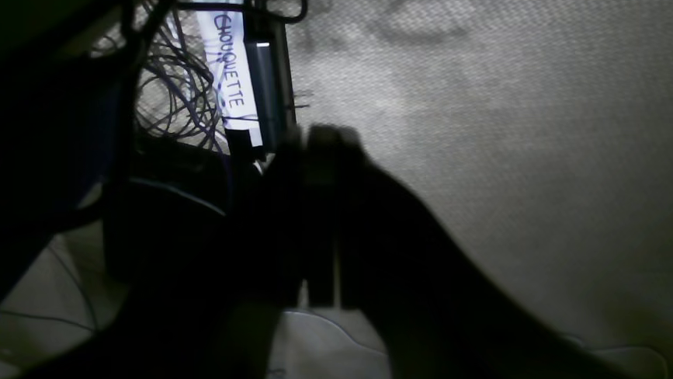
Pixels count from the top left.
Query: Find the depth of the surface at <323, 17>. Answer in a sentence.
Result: The camera is separated from the surface at <323, 17> by 64.0 cm.
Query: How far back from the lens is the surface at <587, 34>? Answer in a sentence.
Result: The surface at <587, 34> sits 66.2 cm from the camera.
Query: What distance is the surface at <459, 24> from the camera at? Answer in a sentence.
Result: The estimated depth of the surface at <459, 24> from the camera is 64.9 cm.
